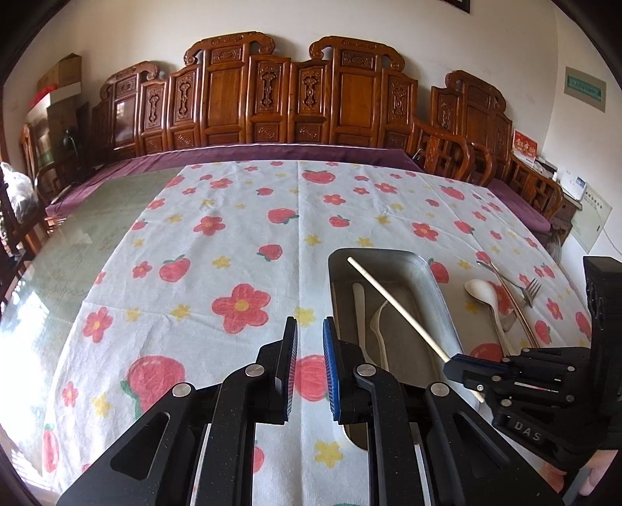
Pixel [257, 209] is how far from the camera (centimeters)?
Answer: 42.3 centimeters
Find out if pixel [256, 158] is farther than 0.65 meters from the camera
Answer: yes
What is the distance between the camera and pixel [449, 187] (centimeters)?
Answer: 60.0 centimeters
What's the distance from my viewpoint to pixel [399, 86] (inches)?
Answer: 38.5 inches
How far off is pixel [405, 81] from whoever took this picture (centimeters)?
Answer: 95.4 centimeters
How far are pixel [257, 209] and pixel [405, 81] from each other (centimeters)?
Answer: 122.6 centimeters
